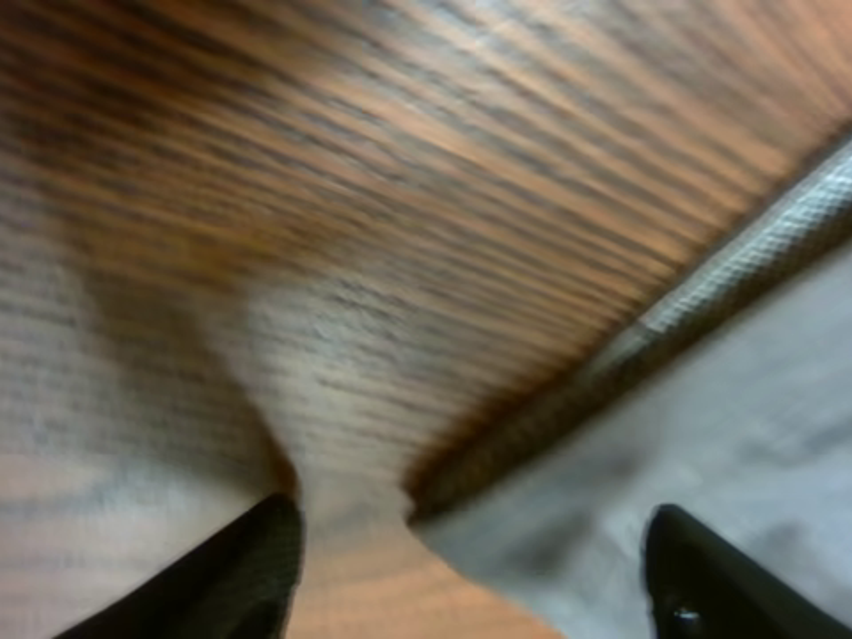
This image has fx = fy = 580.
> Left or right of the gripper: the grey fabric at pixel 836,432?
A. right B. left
A.
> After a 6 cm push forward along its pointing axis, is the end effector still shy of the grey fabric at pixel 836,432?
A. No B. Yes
A.
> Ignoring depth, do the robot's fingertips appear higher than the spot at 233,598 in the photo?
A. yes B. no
A.
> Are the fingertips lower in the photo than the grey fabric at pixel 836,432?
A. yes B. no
A.
